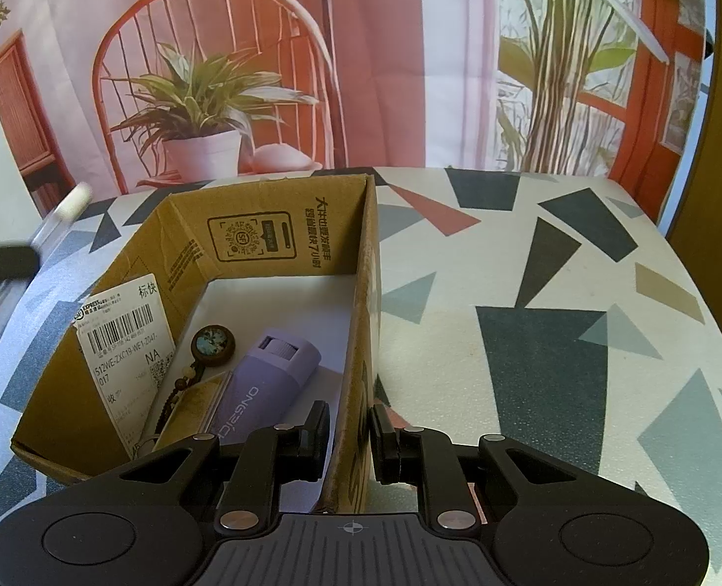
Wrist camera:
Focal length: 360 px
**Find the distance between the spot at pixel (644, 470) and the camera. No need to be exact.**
It's roughly 0.17 m from the lens.

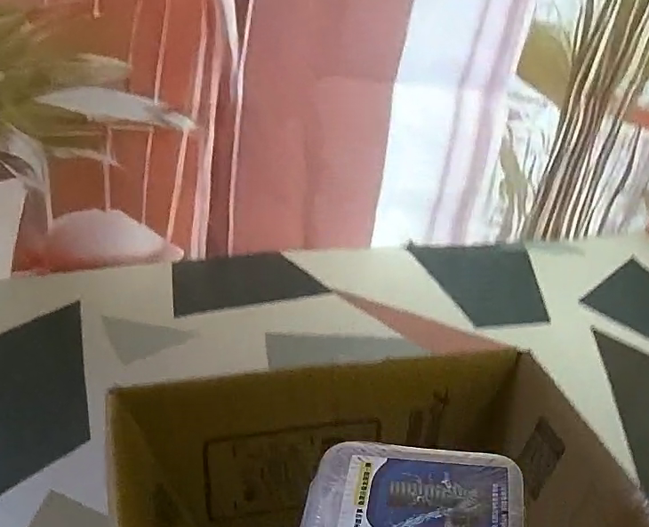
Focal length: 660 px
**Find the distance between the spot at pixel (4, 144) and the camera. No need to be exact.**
It's roughly 0.39 m from the lens.

